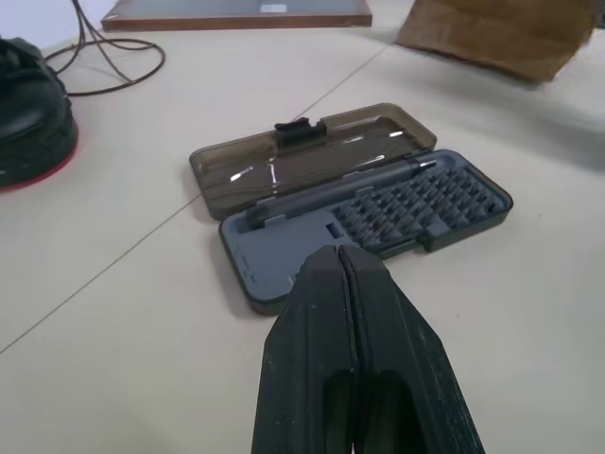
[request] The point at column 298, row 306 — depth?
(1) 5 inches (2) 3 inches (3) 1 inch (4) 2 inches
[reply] (2)
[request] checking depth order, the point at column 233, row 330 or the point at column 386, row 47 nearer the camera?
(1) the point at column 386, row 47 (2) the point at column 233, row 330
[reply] (2)
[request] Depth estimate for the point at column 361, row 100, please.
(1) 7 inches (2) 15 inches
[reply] (2)
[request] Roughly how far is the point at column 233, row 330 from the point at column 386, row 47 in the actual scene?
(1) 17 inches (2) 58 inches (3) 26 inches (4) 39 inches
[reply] (1)
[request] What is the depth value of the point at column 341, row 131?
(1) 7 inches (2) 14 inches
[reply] (2)
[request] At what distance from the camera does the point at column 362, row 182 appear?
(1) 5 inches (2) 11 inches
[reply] (2)
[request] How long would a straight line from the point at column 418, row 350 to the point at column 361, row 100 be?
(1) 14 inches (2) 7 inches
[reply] (1)
